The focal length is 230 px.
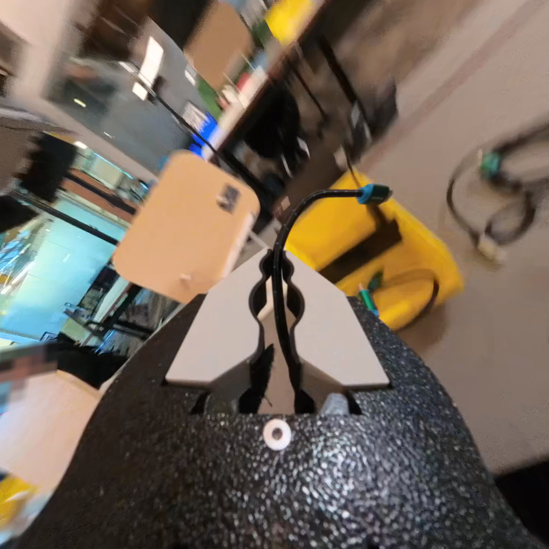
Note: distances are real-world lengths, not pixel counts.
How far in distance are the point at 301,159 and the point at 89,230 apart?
2.07 meters

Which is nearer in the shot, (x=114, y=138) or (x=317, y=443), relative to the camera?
(x=317, y=443)

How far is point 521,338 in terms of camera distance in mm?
277

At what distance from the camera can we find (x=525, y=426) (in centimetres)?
24.6

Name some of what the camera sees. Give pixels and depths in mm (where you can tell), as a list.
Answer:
- wooden board (184,226): 533 mm
- yellow bin (421,237): 313 mm
- black braided HDMI cable (279,294)

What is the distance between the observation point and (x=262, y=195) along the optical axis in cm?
221.0

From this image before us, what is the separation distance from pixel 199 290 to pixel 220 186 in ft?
0.88

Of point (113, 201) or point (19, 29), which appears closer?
point (113, 201)

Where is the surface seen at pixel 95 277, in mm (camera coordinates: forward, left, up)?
(4500, 3500, -59)

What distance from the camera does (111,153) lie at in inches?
132.04

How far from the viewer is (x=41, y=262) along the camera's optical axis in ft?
13.49

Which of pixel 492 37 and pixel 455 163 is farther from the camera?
pixel 492 37

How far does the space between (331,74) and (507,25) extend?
3.34m

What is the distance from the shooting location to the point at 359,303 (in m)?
0.09

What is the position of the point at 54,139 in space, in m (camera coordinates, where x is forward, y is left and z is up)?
(0.567, 0.541, 0.333)

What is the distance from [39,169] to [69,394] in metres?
0.59

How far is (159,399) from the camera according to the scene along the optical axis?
6.0 centimetres

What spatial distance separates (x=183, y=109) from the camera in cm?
317.8
